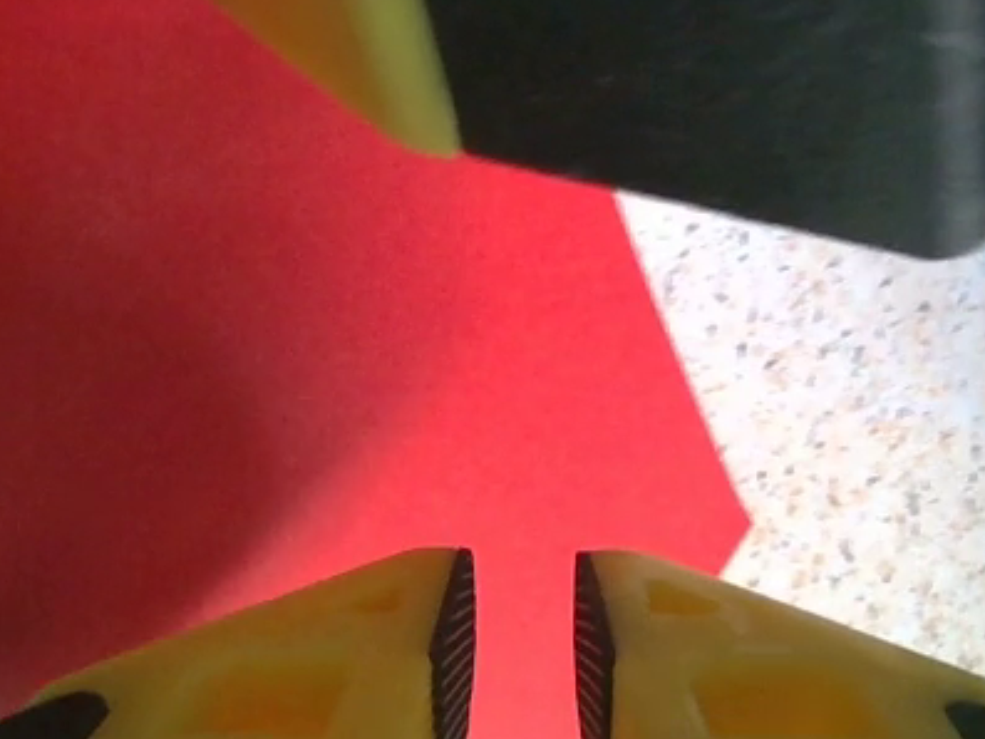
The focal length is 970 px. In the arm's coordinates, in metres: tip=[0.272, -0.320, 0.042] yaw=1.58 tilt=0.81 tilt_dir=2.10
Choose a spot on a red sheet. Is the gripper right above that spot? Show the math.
Red sheet: pixel (214, 269)
Where the gripper would land: (358, 509)
Gap right in the picture ≈ -0.018 m
Gap up in the picture ≈ 0.030 m
Picture right, in the arm's axes = (cos(yaw), sin(yaw)) = (cos(1.58), sin(1.58)) = (-0.009, 1.000)
Picture up, in the arm's axes = (-sin(yaw), cos(yaw)) = (-1.000, -0.009)
Move = gap right × picture right + gap up × picture up = -0.018 × (-0.009, 1.000) + 0.030 × (-1.000, -0.009) = (-0.030, -0.018) m
New position = tip + move = (0.272, -0.320) + (-0.030, -0.018) = (0.242, -0.338) m
Length of the move = √((-0.030)² + (-0.018)²) = 0.035 m
Lined up (within 0.02 m)? 0.035 ≥ 0.02, so no
